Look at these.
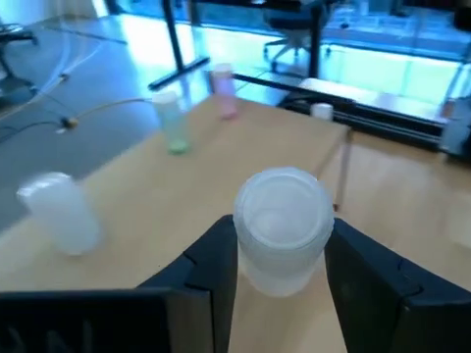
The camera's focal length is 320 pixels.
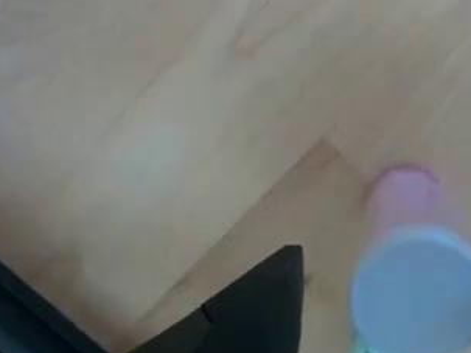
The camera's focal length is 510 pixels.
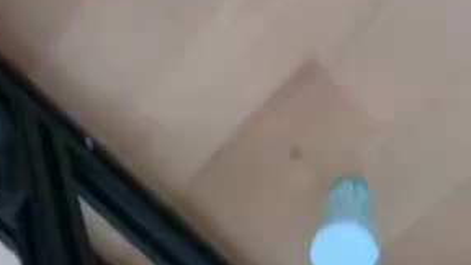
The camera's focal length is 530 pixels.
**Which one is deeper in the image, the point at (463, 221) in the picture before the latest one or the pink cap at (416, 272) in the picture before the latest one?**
My answer is the point at (463, 221) in the picture before the latest one.

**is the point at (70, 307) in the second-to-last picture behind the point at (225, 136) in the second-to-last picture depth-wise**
yes

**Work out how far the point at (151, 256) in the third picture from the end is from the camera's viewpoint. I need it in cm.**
Its depth is about 24.7 cm.

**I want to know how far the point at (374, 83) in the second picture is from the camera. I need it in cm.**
That's 14.0 cm.

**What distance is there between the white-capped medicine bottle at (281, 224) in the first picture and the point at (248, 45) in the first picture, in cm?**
I'd say 331.4 cm.

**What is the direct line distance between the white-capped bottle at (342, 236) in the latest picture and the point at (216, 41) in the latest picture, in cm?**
About 11.1 cm, straight-line.

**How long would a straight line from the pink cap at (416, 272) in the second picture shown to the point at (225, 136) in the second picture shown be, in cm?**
roughly 8.6 cm

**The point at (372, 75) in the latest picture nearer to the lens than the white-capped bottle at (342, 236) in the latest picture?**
no

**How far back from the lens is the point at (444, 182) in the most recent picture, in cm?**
24.8 cm or so.

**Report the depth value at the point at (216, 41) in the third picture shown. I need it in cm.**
About 25.7 cm.

